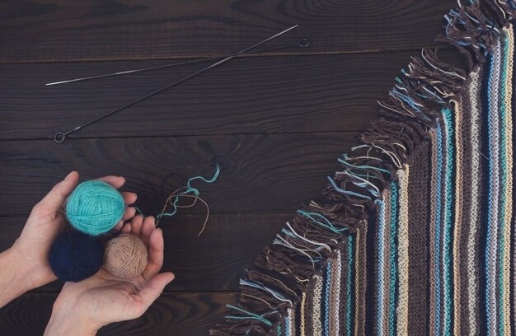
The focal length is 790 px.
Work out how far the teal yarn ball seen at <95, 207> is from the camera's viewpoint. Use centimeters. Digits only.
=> 95.9
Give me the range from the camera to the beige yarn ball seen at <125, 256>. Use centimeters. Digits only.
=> 97.0
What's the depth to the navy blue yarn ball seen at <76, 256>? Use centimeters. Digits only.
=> 95.2
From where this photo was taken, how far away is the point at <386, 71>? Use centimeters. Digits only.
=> 105.0
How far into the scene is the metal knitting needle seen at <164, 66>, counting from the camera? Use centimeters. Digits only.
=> 105.5
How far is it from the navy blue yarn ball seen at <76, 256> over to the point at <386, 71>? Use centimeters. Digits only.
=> 46.6
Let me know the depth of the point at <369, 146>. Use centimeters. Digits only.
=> 104.5
